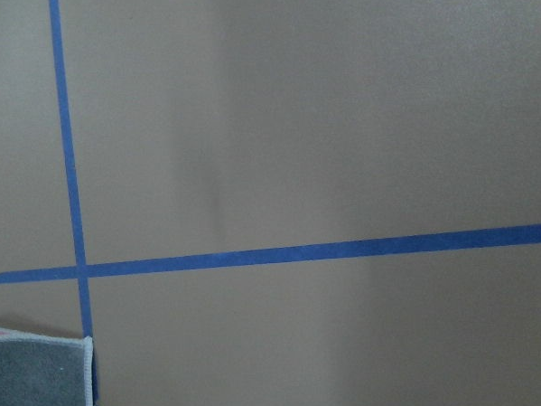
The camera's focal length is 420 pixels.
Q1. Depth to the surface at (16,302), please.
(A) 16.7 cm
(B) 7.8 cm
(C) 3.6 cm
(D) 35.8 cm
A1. (D)

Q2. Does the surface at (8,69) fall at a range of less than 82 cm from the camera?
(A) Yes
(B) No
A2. (A)

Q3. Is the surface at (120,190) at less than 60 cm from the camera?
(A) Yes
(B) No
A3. (A)

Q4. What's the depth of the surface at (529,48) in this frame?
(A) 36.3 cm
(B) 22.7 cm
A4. (B)

